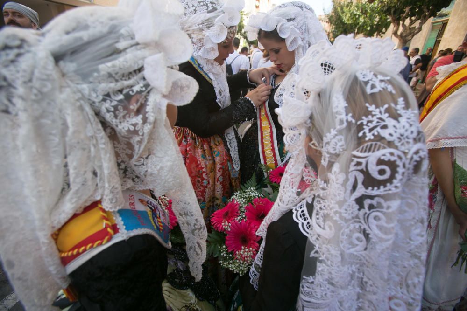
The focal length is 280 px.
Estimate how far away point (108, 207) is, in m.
0.73
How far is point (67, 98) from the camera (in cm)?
65.4
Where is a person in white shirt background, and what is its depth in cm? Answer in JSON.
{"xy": [237, 58], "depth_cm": 348.8}
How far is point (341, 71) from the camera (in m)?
0.76
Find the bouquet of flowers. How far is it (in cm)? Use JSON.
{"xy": [242, 223], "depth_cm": 103.6}
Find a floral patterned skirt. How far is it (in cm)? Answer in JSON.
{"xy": [207, 169], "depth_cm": 142.7}
